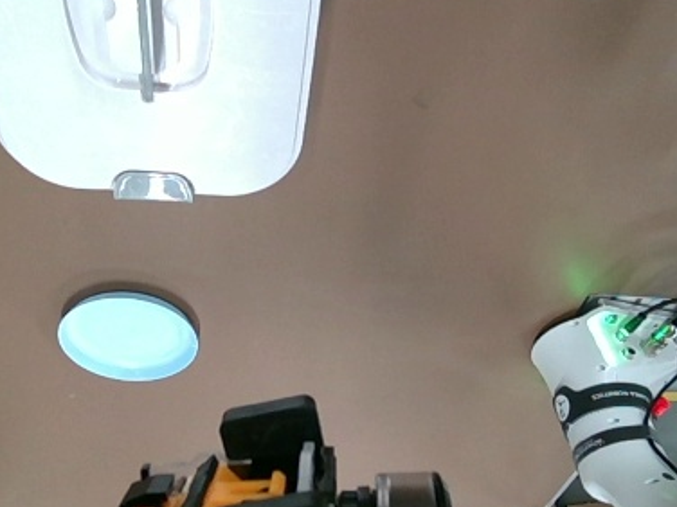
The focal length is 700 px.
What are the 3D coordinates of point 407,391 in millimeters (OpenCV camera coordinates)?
(112, 224, 1118)

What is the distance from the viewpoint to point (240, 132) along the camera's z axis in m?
0.553

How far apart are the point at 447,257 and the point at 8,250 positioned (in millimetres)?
541

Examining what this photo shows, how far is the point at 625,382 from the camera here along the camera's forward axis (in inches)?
36.32

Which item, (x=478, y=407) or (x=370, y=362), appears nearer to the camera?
(x=370, y=362)

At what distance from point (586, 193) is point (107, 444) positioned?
0.868 metres

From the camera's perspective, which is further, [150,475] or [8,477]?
[8,477]

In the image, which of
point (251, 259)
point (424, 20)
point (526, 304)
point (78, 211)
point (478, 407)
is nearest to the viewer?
point (424, 20)

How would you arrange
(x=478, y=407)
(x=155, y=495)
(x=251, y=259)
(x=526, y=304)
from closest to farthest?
1. (x=155, y=495)
2. (x=251, y=259)
3. (x=526, y=304)
4. (x=478, y=407)

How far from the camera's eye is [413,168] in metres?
0.789

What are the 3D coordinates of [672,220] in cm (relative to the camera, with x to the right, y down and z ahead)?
(42.1, -4.1, 88.0)

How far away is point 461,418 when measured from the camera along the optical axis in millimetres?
1194

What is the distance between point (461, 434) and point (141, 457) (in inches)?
22.51

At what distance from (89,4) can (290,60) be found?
0.462 feet

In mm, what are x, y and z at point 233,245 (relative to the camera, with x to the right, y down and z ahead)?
(-129, -9, 854)

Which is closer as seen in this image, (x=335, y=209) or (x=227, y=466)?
(x=227, y=466)

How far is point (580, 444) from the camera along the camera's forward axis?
2.986 ft

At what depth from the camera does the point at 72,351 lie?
96.0cm

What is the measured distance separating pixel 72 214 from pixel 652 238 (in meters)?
0.717

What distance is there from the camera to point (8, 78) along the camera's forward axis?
1.659ft

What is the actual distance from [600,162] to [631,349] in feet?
0.972

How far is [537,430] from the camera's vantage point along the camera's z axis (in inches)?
49.05

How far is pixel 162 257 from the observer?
2.822 feet
